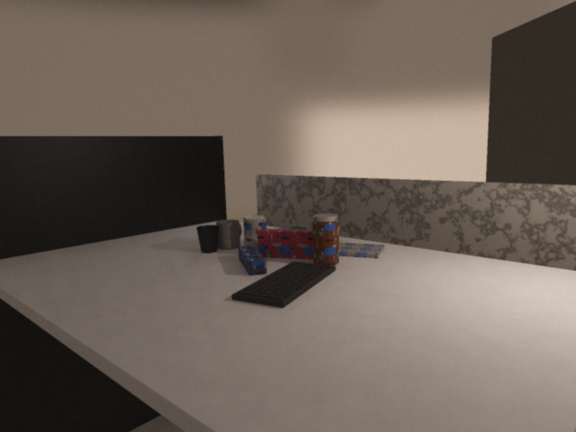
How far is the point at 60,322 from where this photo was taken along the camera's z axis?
877mm

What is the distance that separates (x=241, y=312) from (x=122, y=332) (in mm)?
231

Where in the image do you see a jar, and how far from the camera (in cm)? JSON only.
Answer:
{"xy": [325, 239], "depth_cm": 120.9}

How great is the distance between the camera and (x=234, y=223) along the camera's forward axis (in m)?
1.46

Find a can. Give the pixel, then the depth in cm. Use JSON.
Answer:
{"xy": [252, 229], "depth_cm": 140.6}

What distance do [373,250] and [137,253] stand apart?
2.492ft

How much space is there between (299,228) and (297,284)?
25.43 inches

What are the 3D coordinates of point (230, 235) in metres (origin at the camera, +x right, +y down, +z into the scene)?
(-0.189, 0.063, 1.455)

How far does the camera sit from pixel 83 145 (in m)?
1.57

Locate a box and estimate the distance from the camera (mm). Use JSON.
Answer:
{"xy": [285, 243], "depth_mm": 1319}

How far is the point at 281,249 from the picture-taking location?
132.5 centimetres

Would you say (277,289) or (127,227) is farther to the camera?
(127,227)

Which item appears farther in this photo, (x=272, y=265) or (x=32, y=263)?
(x=32, y=263)

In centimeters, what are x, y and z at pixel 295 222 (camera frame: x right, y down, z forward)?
(3.6, 3.2, 208.2)

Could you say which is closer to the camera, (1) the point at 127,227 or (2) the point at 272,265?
(2) the point at 272,265

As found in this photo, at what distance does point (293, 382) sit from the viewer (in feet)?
2.07

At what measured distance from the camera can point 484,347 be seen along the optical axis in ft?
2.37

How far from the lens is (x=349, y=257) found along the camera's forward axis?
1321 millimetres

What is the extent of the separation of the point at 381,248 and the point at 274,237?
1.110ft

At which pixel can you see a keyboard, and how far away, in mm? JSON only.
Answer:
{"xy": [284, 284], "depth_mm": 1022}

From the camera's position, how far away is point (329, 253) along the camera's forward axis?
1.22m
